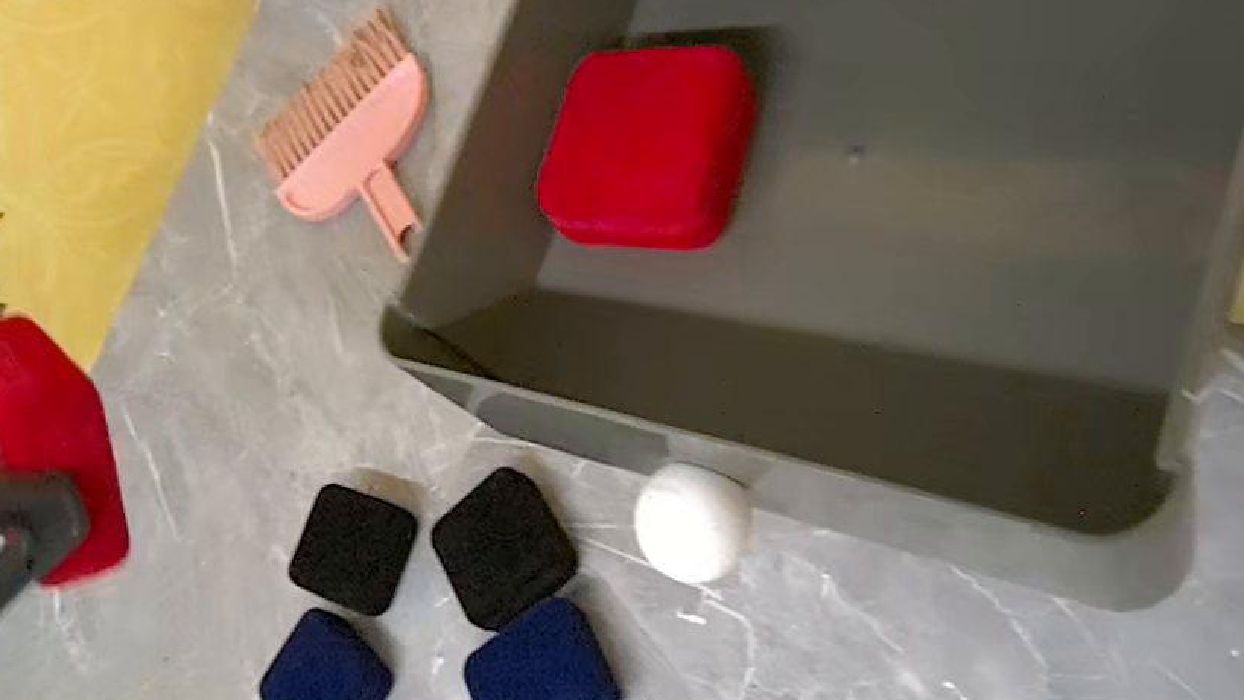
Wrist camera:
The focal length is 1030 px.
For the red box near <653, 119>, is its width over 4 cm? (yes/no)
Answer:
Yes.
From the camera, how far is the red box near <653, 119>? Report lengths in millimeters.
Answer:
Approximately 308 mm.
